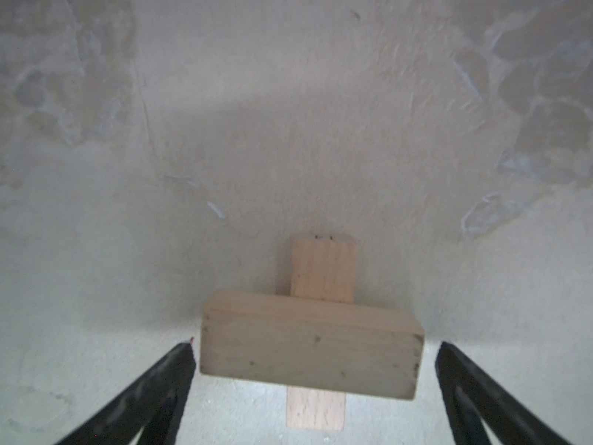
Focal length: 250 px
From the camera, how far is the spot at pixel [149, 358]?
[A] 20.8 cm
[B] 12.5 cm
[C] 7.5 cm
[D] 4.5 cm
B
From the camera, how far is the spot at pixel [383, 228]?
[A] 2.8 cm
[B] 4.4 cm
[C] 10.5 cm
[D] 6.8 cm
C
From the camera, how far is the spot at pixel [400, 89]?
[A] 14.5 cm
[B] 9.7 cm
B
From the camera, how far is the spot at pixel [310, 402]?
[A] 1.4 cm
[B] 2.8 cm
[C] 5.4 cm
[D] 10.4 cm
D
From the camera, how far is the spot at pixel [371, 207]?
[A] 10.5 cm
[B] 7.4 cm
A
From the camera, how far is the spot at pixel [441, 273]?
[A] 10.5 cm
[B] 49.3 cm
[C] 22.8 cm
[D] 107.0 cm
A
